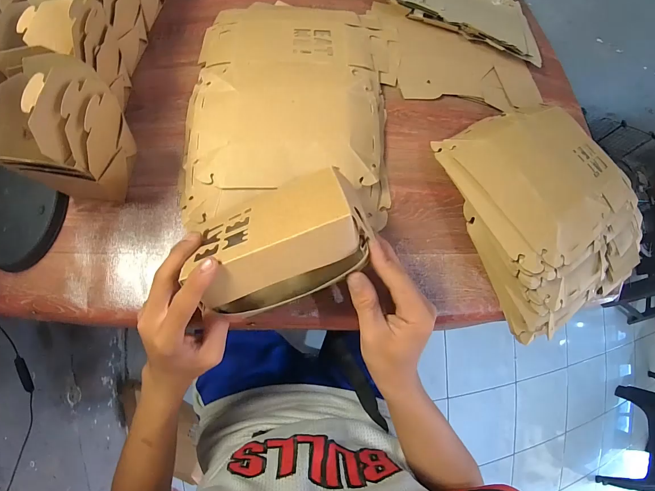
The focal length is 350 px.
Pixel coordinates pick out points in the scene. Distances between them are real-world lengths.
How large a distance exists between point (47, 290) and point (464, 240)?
500mm

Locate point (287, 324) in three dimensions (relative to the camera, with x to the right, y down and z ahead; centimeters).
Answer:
(-4.1, 8.2, 35.4)

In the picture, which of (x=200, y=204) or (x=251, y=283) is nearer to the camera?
(x=251, y=283)

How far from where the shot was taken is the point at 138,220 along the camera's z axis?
1.143 ft

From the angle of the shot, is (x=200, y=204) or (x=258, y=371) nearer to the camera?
(x=200, y=204)

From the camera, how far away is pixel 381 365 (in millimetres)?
288

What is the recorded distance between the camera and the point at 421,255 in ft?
1.256

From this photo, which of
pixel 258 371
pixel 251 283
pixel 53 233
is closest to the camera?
pixel 251 283

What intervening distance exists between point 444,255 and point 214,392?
38.7cm

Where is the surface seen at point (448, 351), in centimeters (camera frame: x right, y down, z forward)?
(40.5, 35.3, 108.0)

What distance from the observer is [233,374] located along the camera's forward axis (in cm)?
50.4

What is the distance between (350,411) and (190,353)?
0.270 meters

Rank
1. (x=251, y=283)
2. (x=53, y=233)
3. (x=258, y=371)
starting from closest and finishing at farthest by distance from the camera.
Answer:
(x=251, y=283)
(x=53, y=233)
(x=258, y=371)

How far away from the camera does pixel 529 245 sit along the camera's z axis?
0.312 metres

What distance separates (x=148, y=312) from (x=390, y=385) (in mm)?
221

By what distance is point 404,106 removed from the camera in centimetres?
42.3

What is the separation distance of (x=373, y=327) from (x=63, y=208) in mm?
371

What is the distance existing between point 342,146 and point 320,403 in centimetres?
33.6

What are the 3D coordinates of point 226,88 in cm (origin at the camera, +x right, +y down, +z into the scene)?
(-11.3, -17.8, 35.4)

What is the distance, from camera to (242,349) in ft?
1.750

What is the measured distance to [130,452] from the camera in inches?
11.03

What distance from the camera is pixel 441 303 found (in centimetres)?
37.4
